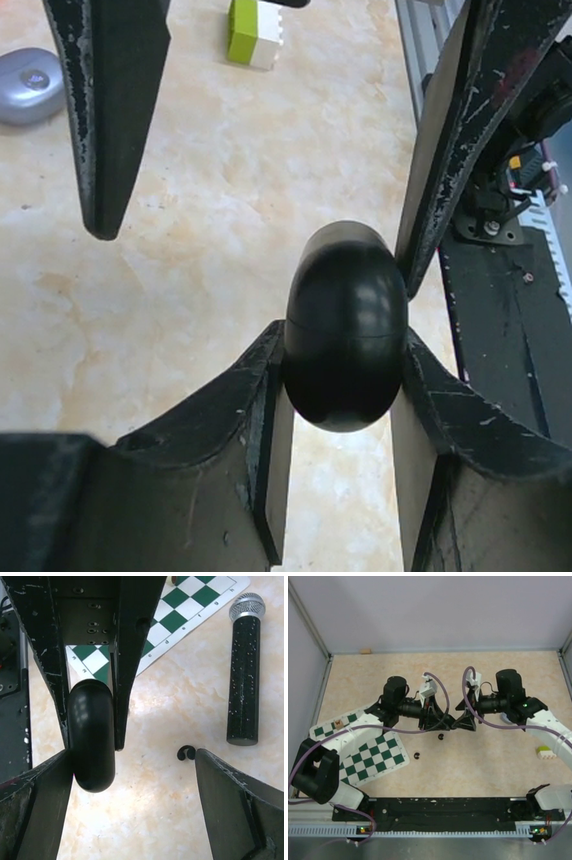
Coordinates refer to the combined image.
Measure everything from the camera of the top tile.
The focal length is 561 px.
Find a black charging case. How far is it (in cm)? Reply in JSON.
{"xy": [341, 325], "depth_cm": 10.0}
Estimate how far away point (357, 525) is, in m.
0.333
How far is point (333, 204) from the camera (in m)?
0.449
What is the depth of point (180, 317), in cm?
35.6
